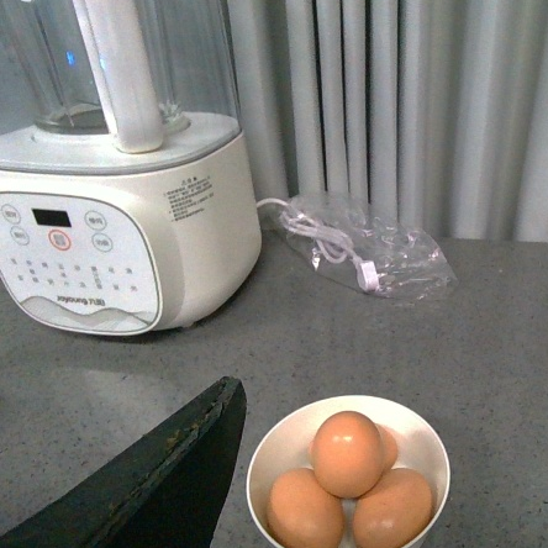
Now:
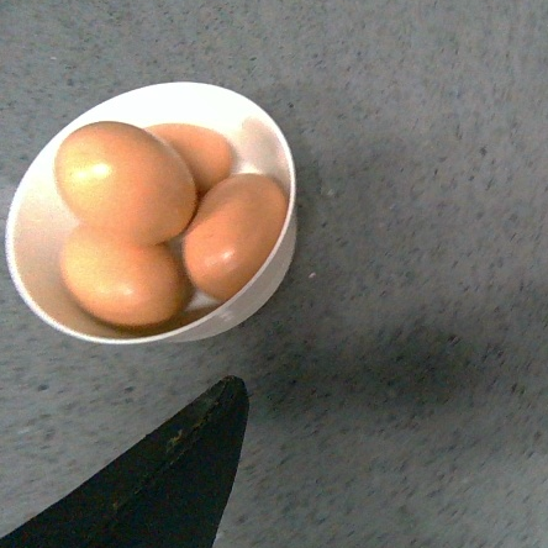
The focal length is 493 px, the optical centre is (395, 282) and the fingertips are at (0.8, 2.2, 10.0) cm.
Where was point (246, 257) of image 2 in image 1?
[400, 529]
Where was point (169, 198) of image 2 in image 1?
[372, 468]
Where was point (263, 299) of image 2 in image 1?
out of view
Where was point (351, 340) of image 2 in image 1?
out of view
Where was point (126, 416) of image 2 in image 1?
out of view
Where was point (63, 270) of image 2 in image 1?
[274, 490]
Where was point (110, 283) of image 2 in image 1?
[301, 513]
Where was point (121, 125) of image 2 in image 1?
[363, 416]
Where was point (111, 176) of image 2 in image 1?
[351, 444]
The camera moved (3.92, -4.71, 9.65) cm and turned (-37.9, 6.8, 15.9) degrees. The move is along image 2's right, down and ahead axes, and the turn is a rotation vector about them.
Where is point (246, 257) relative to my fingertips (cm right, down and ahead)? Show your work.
In image 1: (400, 529)
Lens distortion: small
With the camera's turn undone = (400, 529) rotated by (37.9, -6.8, -15.9) degrees = (360, 186)
Disparity in x = 360 - 246 = 114 px
Pixels from centre = 360 - 395 = -35 px
Depth = (focal length · move right - pixels from centre · move ahead) / disparity = (493 · 3.92 - (-35) · 9.65) / 114 = (1932.56 - (-337.75)) / 114 = 2270.31 / 114 = 19.9 cm
Right of the camera = (x - centre x) · depth / focal length = (246 - 395) · 19.9 / 493 = -6.0 cm
Down from the camera = (y - centre y) · depth / focal length = (257 - 282) · 19.9 / 493 = -1.0 cm
Offset = (right, down, depth) - fingertips = (-6.0, -1.0, 19.9) - (0.8, 2.2, 10.0) = (-6.8, -3.2, 9.9) cm
Between the fingers? no
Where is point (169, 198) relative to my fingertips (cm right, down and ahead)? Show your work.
In image 1: (372, 468)
Lens distortion: small
With the camera's turn undone = (372, 468) rotated by (37.9, -6.8, -15.9) degrees = (318, 141)
Disparity in x = 318 - 169 = 149 px
Pixels from centre = 318 - 395 = -77 px
Depth = (focal length · move right - pixels from centre · move ahead) / disparity = (493 · 3.92 - (-77) · 9.65) / 149 = (1932.56 - (-743.05)) / 149 = 2675.61 / 149 = 18.0 cm
Right of the camera = (x - centre x) · depth / focal length = (169 - 395) · 18.0 / 493 = -8.3 cm
Down from the camera = (y - centre y) · depth / focal length = (198 - 282) · 18.0 / 493 = -3.1 cm
Offset = (right, down, depth) - fingertips = (-8.3, -3.1, 18.0) - (0.8, 2.2, 10.0) = (-9.1, -5.3, 8.0) cm
Between the fingers? no
